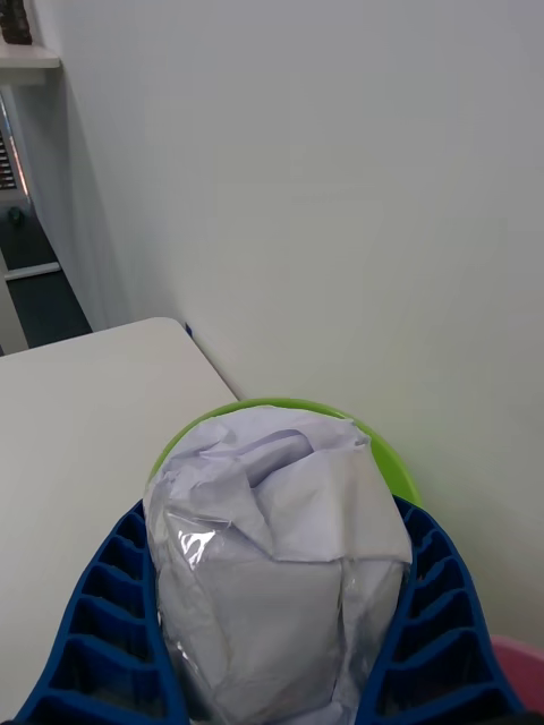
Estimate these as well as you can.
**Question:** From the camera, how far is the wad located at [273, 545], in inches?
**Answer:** 3.5

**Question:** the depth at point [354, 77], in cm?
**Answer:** 30.3

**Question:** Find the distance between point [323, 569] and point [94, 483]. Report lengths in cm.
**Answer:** 48.4

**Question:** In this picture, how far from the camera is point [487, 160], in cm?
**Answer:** 24.0

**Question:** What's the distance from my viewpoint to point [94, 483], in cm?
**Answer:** 51.2

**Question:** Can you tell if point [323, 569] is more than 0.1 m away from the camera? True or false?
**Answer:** false

